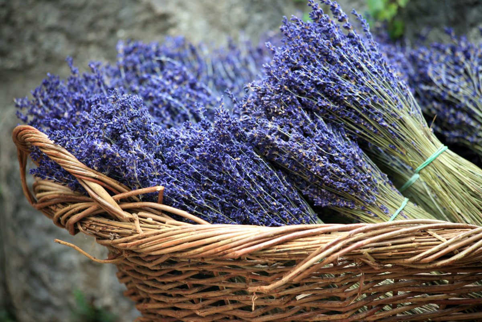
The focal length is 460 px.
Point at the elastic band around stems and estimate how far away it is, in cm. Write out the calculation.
Pixel: (422, 167)
Endpoints: (399, 191), (444, 145)
Apparent size = √((444 − 399)² + (191 − 145)²) = 64 px
Actual size ≈ 6.2 cm
Distance = focal length × actual size ÷ apparent size = 460 × 6.2 ÷ 64 = 44.6 cm
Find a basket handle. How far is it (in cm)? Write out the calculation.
Pixel: (70, 166)
Endpoints: (12, 135), (132, 217)
Apparent size = √((132 − 12)² + (217 − 135)²) = 145 px
Actual size ≈ 12.6 cm
Distance = focal length × actual size ÷ apparent size = 460 × 12.6 ÷ 145 = 40.0 cm
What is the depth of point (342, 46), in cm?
45.0
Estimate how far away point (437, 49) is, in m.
0.62
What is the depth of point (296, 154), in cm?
41.1
